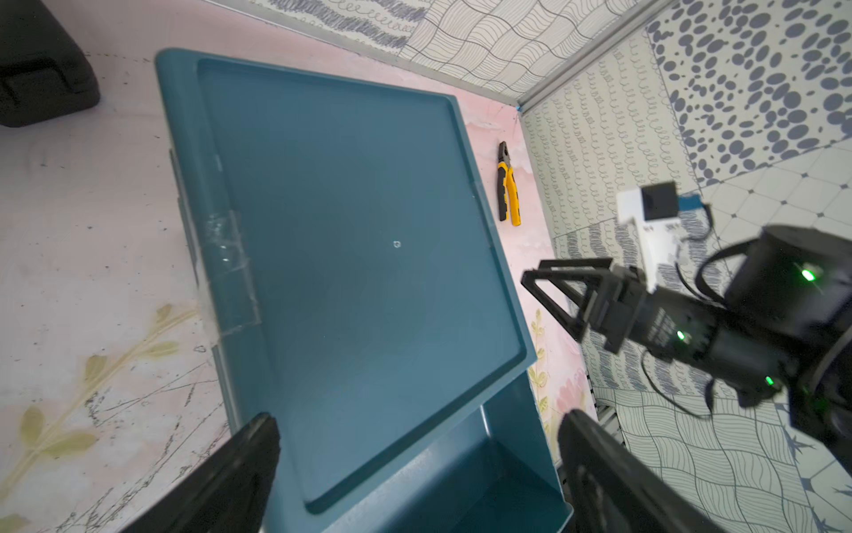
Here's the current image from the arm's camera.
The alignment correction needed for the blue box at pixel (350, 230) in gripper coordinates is 4 centimeters left and 3 centimeters up.
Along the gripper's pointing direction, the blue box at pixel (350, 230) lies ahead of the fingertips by 9 centimeters.
